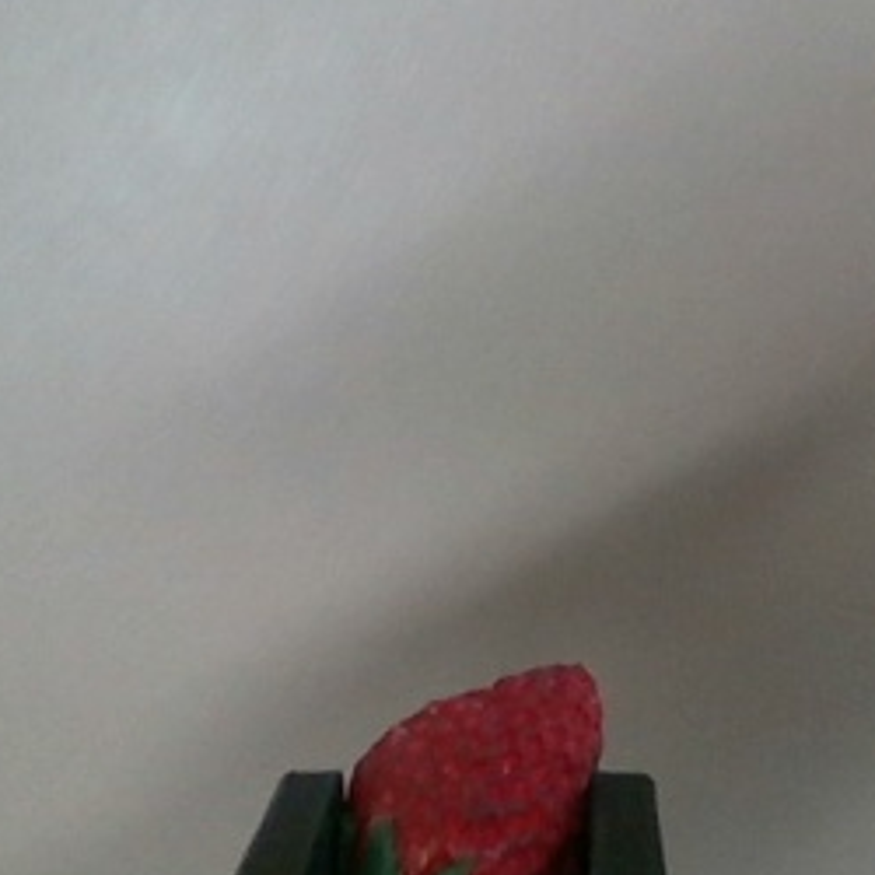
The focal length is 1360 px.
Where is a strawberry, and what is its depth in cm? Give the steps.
Pixel: (470, 799)
Edge pixels: (349, 826), (586, 842)
Span in pixels = √((586 - 349)² + (842 - 826)²) = 238 px
Actual span ≈ 2.6 cm
Depth = focal length · actual span / span in pixels = 1360 · 2.6 / 238 = 14.9 cm
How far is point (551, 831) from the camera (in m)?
0.144
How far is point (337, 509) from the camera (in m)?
0.284
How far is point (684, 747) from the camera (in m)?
0.296
